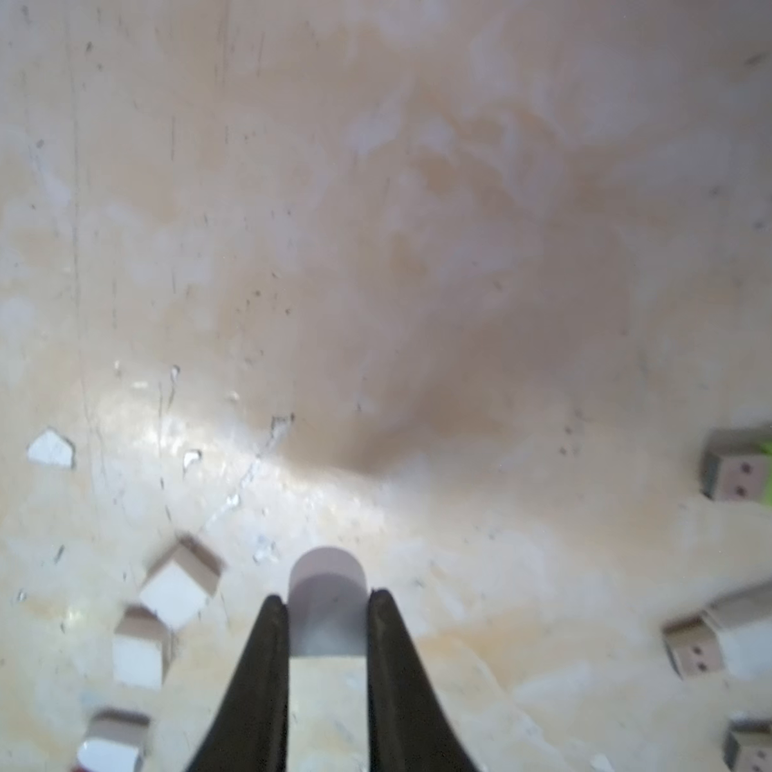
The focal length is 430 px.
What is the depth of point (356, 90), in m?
0.10
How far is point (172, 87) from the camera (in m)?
0.10
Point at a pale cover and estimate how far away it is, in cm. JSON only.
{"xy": [327, 569], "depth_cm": 8.8}
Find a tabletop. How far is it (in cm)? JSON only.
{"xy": [320, 202], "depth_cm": 10.1}
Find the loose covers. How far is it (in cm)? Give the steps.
Pixel: (177, 593)
Endpoints: (155, 614), (201, 561)
Apparent size = sqrt((201 - 155)^2 + (614 - 561)^2) = 70 px
Real size ≈ 2.0 cm
Depth = focal length * real size / apparent size = 430 * 2.0 / 70 = 12.3 cm
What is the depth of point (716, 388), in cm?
10.9
